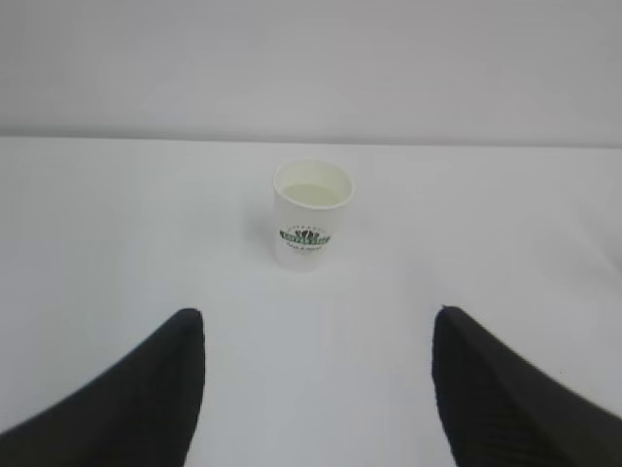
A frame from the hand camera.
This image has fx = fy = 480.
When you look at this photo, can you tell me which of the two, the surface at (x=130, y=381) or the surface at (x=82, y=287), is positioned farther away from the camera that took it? The surface at (x=82, y=287).
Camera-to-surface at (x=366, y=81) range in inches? 22.8 inches.
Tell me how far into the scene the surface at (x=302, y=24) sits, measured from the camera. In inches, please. 20.9 inches.
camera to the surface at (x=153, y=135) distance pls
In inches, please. 23.7 inches.
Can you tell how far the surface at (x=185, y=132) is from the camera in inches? 23.8 inches.
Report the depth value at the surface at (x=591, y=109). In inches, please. 24.8 inches.
